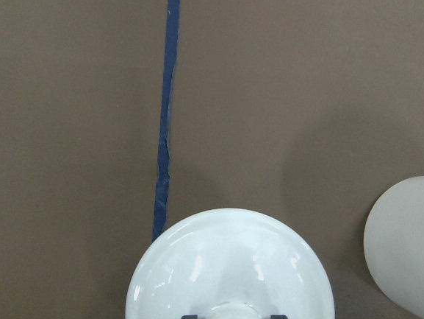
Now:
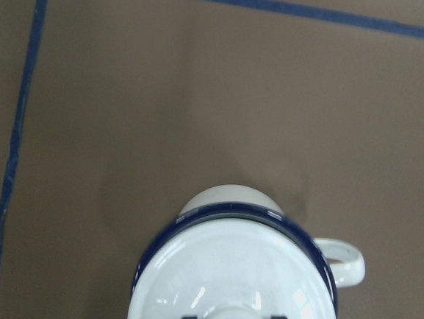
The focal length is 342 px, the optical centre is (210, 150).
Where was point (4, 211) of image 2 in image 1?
hidden
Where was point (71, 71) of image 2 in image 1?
[217, 73]
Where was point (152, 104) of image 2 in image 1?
[310, 98]
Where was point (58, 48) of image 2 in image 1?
[199, 50]
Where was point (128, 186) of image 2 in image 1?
[299, 191]
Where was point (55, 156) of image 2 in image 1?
[211, 168]
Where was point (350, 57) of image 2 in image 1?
out of view
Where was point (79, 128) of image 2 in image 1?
[234, 133]
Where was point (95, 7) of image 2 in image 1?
[233, 3]
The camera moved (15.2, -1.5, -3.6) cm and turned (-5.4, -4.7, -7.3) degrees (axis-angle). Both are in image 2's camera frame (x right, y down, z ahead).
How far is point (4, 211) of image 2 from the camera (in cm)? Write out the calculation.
Match in image 1: hidden, so can't triangulate
Estimated depth ≈ 28.8 cm
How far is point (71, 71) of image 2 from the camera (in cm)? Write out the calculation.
Match in image 1: (217, 73)
Lens distortion: small
Without the rotation = (217, 73) rotated by (5.4, 4.7, 7.3) degrees = (258, 41)
Parallax in x = 258 - 71 = 187 px
Pixels from centre = 258 - 210 = 48 px
Depth = (focal length × move right - pixels from centre × move ahead) / parallax = (342 × 15.2 - 48 × (-3.6)) / 187 = (5198.4 - (-172.8)) / 187 = 5371.2 / 187 = 28.7 cm
